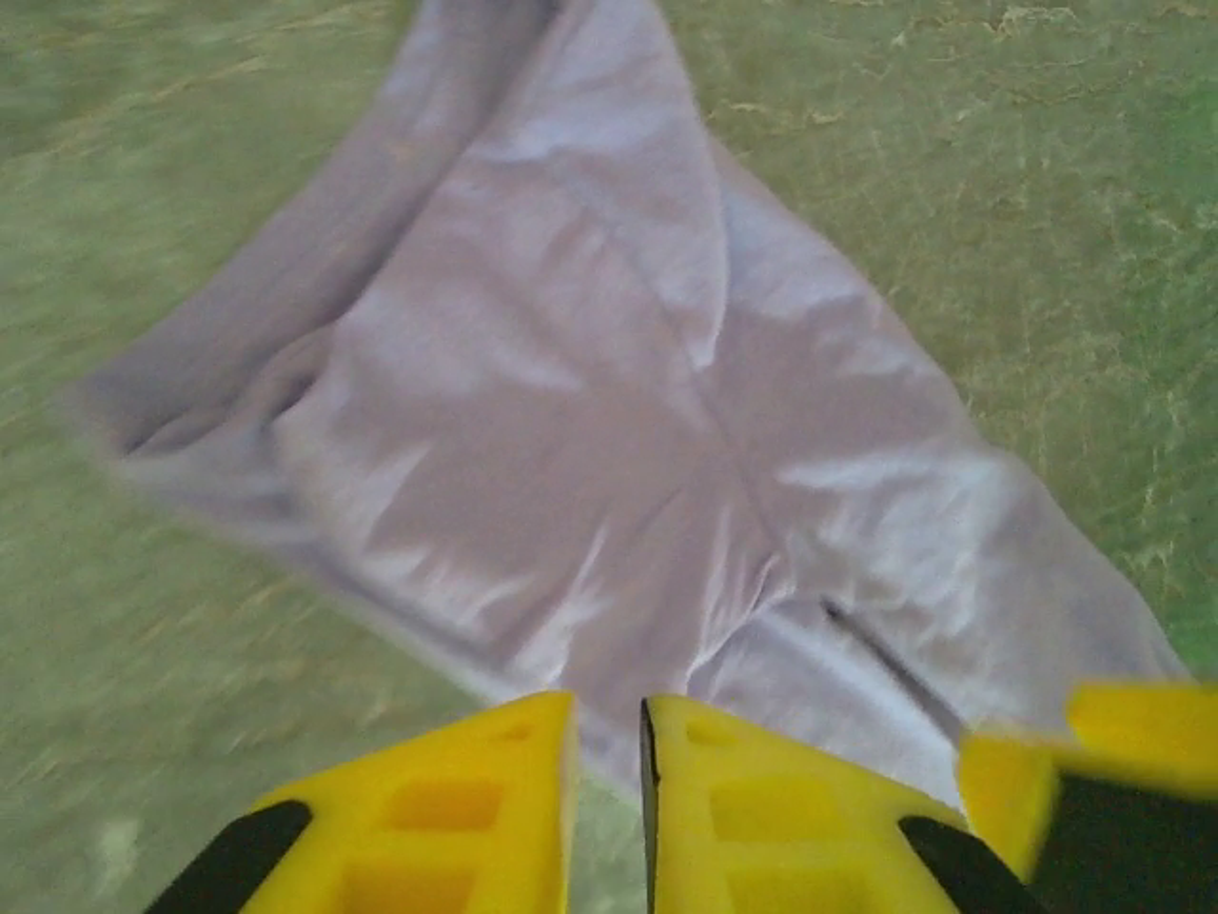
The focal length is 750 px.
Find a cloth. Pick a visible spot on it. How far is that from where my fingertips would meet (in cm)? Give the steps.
Where the fingertips would meet: pixel (609, 736), depth: about 9.4 cm
Cloth: pixel (535, 381), depth: about 24.7 cm
Ahead = object depth - fingertip depth = 24.7 - 9.4 = 15.3 cm
Right of the fingertips: about -2.2 cm
Down from the fingertips: about -6.0 cm
Total distance = sqrt(ahead^2 + right^2 + down^2) = sqrt(15.3^2 + (-2.2)^2 + (-6.0)^2) = 16.6 cm
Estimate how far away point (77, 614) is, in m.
0.215
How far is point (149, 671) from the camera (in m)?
0.223
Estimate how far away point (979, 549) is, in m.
0.314
